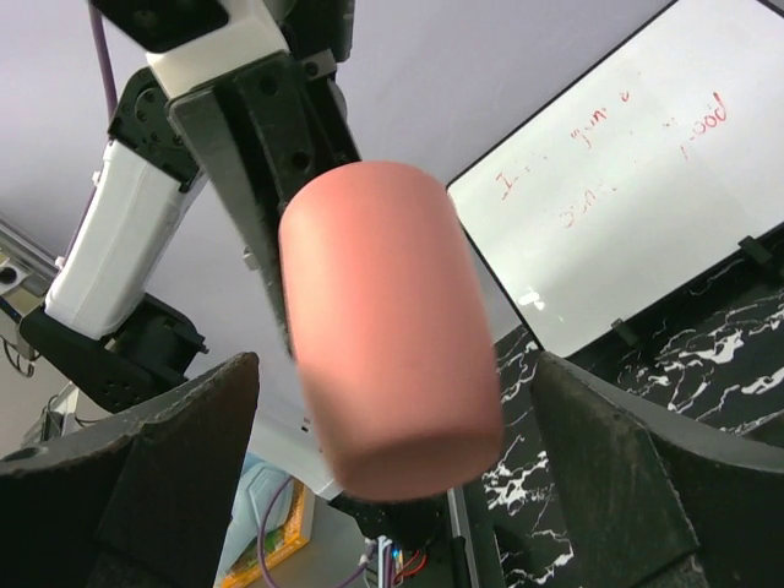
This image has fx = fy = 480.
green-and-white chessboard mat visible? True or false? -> false
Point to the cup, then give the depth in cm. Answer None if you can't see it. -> (386, 324), 13.9 cm
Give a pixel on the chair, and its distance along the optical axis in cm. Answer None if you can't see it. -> None
